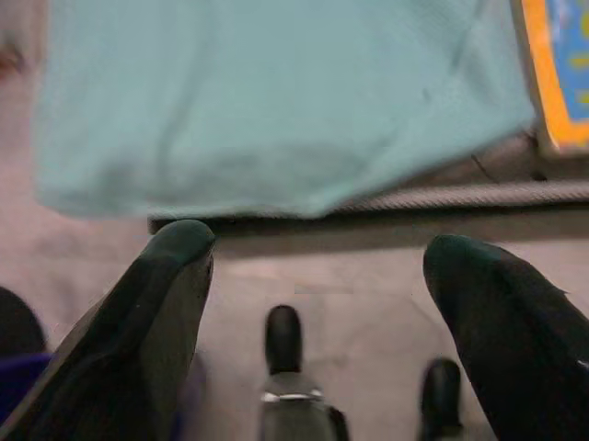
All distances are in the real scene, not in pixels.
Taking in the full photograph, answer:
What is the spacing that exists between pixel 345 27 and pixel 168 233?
23.5 cm

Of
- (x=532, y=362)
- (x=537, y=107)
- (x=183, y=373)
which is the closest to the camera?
(x=532, y=362)

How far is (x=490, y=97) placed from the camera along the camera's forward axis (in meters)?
0.249

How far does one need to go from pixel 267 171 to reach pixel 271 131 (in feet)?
0.091

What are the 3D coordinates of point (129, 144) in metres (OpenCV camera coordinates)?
(-0.121, -0.055, 0.266)

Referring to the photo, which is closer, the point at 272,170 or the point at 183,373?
the point at 183,373

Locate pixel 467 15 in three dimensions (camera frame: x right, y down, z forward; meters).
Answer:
(0.117, -0.143, 0.257)

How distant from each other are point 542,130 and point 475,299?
0.741 feet

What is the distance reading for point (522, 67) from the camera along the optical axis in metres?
0.249

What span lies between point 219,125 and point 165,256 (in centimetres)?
20.6

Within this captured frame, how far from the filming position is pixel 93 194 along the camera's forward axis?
0.269 metres

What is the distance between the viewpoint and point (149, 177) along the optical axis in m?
0.264

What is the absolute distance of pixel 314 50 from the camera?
0.265 meters

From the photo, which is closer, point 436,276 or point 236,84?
point 436,276

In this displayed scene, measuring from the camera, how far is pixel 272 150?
10.28 inches

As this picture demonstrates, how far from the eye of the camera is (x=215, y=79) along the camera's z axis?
0.268 meters

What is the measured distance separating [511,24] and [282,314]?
0.491 metres

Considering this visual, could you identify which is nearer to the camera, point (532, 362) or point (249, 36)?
point (532, 362)

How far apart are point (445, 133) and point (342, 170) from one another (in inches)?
2.88

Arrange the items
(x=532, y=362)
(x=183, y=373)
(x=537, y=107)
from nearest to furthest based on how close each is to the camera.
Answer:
(x=532, y=362) < (x=183, y=373) < (x=537, y=107)

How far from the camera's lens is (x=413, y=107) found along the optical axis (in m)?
0.256

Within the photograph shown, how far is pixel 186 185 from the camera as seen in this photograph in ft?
0.875

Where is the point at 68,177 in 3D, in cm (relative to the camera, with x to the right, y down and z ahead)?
(-16.7, -3.2, 27.1)
